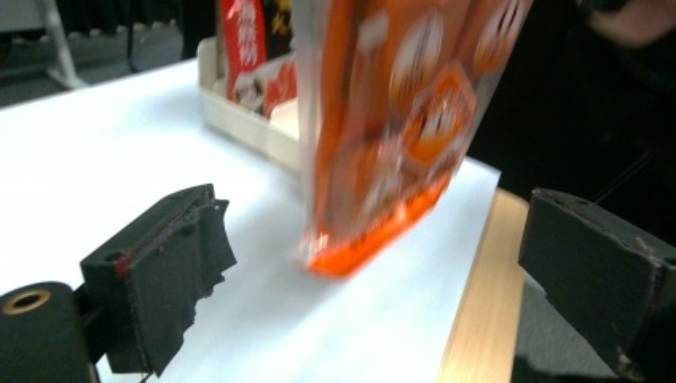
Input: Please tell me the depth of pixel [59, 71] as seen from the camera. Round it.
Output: 151 cm
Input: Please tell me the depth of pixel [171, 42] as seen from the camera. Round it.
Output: 207 cm
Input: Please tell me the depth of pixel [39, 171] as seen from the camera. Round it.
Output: 31 cm
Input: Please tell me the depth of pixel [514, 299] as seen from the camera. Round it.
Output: 34 cm
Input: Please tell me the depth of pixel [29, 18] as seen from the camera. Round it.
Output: 136 cm
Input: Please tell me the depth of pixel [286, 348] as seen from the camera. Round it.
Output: 24 cm
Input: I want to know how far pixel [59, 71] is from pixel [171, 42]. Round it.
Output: 71 cm
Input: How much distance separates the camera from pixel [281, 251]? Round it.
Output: 30 cm
